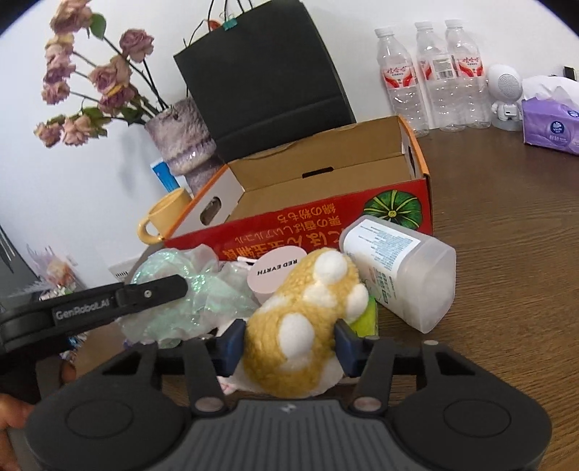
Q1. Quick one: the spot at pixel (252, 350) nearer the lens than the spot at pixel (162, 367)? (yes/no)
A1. No.

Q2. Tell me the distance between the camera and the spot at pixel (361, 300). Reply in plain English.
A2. The depth is 6.2 in.

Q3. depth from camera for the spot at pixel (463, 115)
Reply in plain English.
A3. That's 15.5 in.

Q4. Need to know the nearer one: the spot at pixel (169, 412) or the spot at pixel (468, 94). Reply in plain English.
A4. The spot at pixel (169, 412) is in front.

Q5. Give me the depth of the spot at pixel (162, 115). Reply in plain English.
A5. Around 17.5 in.

